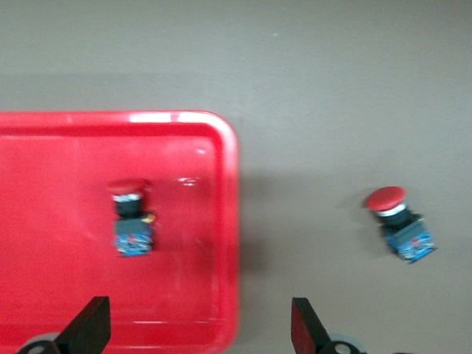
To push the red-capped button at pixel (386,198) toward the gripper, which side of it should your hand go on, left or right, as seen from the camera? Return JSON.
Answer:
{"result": "right"}
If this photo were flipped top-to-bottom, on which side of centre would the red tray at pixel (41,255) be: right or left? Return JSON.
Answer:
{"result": "left"}
